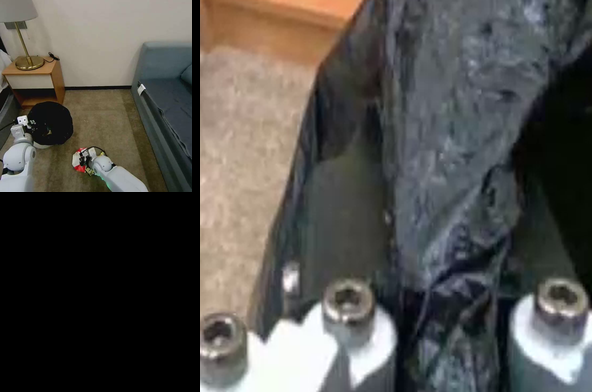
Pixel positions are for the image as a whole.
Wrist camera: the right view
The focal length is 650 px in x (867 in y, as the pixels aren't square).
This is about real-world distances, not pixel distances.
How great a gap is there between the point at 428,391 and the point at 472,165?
2.6cm

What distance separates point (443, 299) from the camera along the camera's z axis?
0.310ft

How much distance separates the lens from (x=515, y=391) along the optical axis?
0.307 ft

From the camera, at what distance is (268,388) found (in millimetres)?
78

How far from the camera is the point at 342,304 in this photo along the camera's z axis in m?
0.093

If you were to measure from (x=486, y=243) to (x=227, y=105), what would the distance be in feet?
2.023

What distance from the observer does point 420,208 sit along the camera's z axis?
0.324ft

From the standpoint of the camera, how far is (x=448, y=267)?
9.6 cm

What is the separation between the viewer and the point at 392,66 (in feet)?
0.372

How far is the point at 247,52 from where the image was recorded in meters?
0.721

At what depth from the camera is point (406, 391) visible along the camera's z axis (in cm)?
9.3

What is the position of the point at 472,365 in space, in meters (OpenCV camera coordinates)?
(0.011, 0.018, 0.093)

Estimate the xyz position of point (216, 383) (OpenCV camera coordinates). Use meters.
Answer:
(-0.024, 0.018, 0.085)

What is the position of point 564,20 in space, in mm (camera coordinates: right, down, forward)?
(28, -22, 111)

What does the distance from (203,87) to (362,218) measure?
62.6cm
